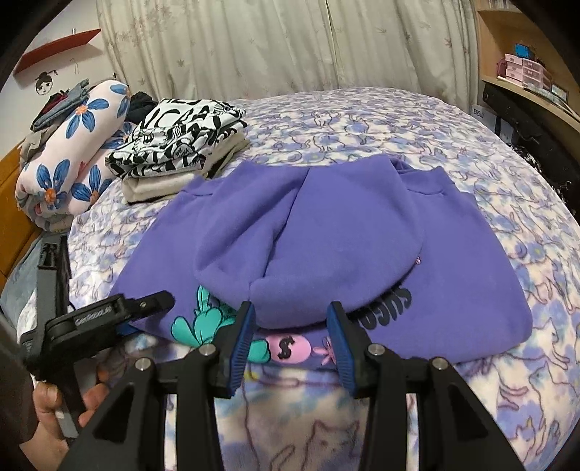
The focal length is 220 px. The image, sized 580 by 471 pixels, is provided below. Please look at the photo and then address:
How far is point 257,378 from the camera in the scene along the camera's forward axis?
0.521 feet

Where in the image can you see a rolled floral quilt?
[73,152]

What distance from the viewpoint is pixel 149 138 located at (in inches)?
16.03

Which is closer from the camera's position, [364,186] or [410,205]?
[410,205]

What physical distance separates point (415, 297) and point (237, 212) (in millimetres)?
198

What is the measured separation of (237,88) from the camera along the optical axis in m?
1.09

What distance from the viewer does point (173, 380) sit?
6.7cm

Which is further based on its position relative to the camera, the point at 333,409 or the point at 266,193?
the point at 266,193

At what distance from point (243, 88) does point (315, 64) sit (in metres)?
0.47

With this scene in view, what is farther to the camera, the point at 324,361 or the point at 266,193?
the point at 266,193

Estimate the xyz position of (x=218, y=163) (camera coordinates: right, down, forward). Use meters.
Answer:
(-0.170, -0.200, 0.473)

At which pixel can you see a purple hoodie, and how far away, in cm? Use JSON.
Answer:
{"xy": [326, 232], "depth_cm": 22.4}

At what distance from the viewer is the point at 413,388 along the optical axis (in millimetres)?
66

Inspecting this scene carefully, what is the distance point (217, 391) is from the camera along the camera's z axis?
2.65 inches

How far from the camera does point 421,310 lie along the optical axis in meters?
0.16

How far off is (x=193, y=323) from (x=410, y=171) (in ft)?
1.13

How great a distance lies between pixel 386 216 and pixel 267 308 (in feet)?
0.51

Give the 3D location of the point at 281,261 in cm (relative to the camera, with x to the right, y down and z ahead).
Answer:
(-0.9, 1.2, 20.4)

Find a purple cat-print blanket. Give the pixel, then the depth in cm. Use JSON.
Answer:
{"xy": [362, 123], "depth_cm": 53.0}

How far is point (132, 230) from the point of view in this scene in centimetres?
35.9
